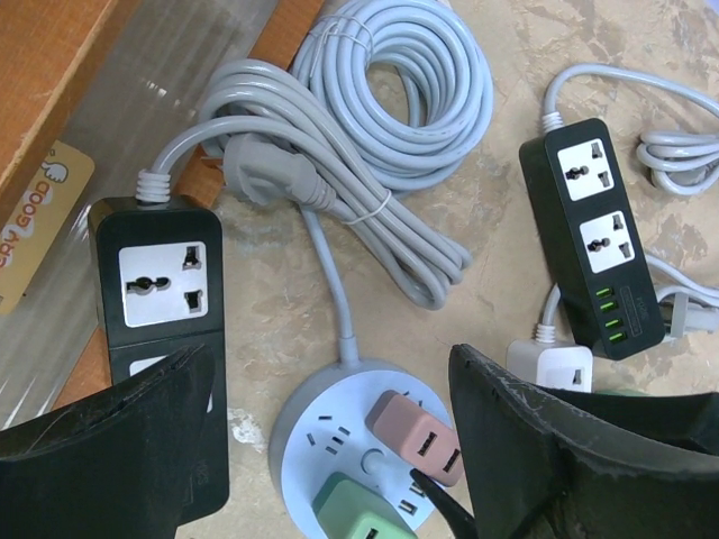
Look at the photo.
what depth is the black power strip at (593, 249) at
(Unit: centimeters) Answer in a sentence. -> The camera is 31.9 centimetres from the black power strip at (593, 249).
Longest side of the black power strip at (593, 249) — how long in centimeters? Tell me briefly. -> close to 15.6 centimetres
